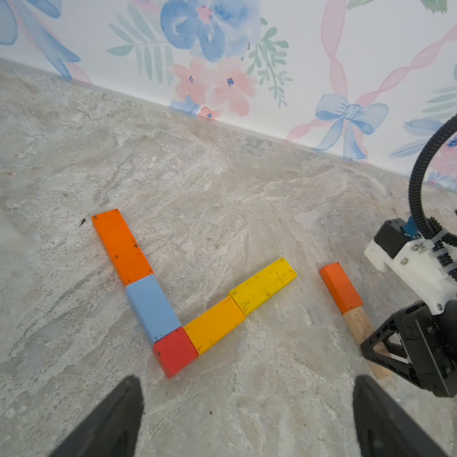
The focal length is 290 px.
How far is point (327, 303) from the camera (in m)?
0.364
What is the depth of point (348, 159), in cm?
60.8
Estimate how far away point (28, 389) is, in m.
0.223
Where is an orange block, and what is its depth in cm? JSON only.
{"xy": [132, 267], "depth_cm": 29.2}
